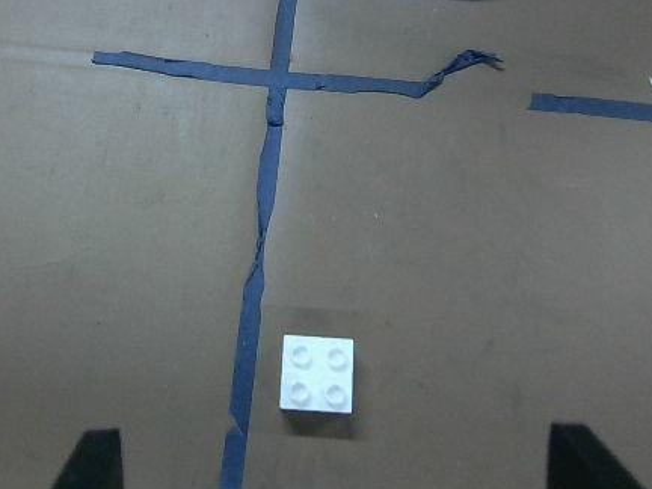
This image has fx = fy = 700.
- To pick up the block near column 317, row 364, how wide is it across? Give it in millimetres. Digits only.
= 31
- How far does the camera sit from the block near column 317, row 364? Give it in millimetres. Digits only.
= 309
